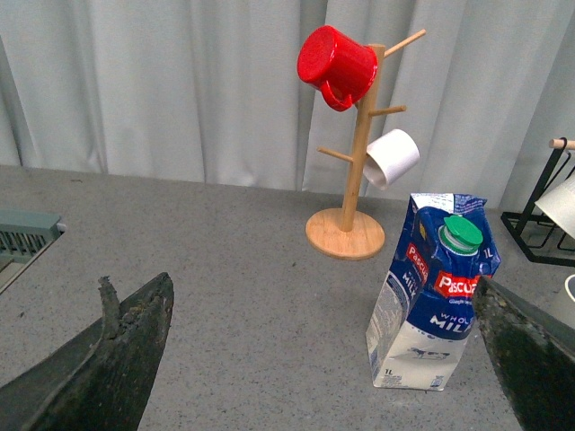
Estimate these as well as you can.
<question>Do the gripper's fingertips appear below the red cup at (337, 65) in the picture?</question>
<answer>Yes.</answer>
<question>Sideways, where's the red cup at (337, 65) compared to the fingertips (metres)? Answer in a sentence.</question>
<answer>The side-to-side move that centers the gripper on the red cup at (337, 65) is 0.047 metres right.</answer>
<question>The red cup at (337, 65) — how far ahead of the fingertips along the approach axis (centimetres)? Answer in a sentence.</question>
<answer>In the gripper's forward direction, the gap from the tips to the red cup at (337, 65) measures 35.2 centimetres.</answer>
